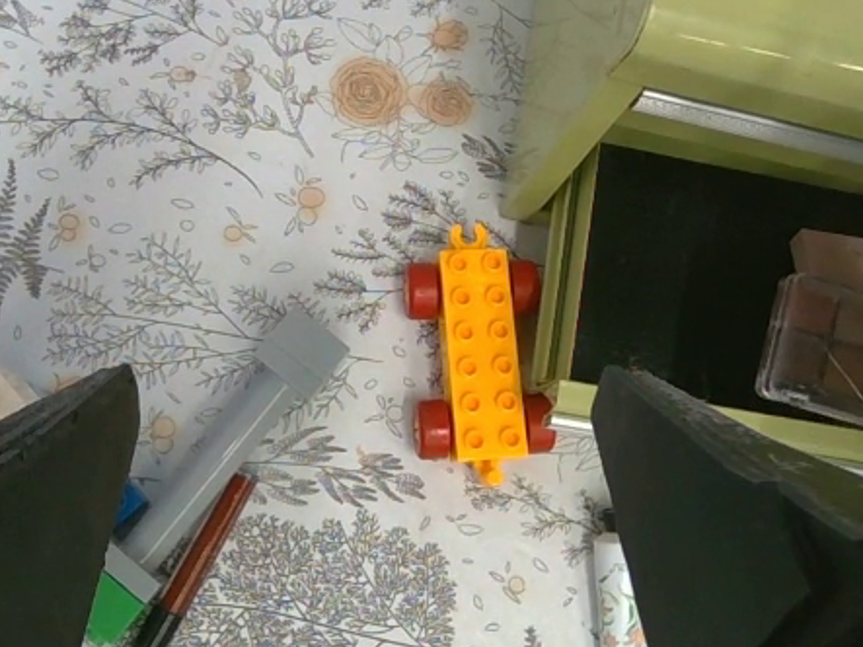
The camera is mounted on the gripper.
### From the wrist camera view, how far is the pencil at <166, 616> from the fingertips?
around 250 mm

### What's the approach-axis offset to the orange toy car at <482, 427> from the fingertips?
around 107 mm

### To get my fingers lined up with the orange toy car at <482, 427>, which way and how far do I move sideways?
49 mm to the right

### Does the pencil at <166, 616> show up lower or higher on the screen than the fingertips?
lower

